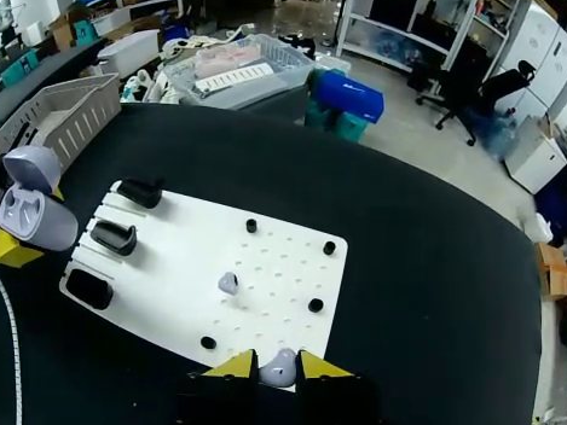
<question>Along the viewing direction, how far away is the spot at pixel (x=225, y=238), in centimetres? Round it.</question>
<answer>Roughly 25 cm.</answer>
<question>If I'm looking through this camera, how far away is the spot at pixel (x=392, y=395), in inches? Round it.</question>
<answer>Roughly 7 in.</answer>
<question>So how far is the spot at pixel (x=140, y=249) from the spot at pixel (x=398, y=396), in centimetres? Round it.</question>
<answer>Roughly 30 cm.</answer>
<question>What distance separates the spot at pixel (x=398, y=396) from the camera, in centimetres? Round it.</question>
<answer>Roughly 18 cm.</answer>
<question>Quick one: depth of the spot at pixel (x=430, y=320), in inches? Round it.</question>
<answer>Roughly 9 in.</answer>
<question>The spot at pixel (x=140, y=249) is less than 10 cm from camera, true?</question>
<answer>No.</answer>
